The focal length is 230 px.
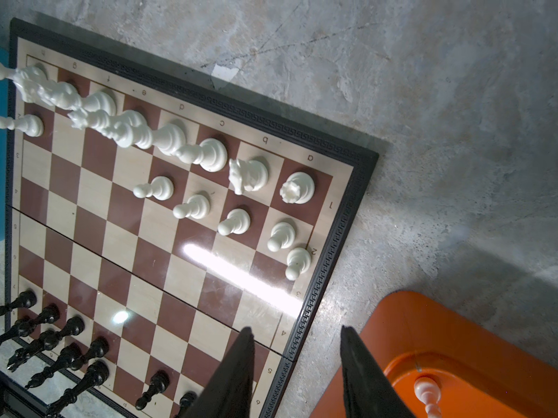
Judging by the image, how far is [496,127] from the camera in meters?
0.122

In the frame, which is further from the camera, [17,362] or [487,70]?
[17,362]

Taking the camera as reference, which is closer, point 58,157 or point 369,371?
point 369,371

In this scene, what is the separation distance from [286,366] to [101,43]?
26.8cm

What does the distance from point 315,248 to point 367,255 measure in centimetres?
3.7

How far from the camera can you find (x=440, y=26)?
122mm

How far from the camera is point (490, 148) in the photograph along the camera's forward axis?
4.89 inches

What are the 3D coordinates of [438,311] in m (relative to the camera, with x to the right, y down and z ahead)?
(0.096, 0.058, 0.136)

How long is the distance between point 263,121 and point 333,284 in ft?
0.374

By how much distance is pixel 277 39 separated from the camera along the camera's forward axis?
15.0 centimetres

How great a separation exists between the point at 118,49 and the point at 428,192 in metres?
0.242

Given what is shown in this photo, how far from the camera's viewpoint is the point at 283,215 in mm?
154

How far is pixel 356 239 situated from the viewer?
156 mm

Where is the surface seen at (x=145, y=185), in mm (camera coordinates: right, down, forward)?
(-85, -14, 158)

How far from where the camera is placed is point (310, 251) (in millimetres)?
152

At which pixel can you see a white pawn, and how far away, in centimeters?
(298,262), 15.1 centimeters

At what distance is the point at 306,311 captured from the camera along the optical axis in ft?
0.523

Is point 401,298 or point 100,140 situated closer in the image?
point 401,298
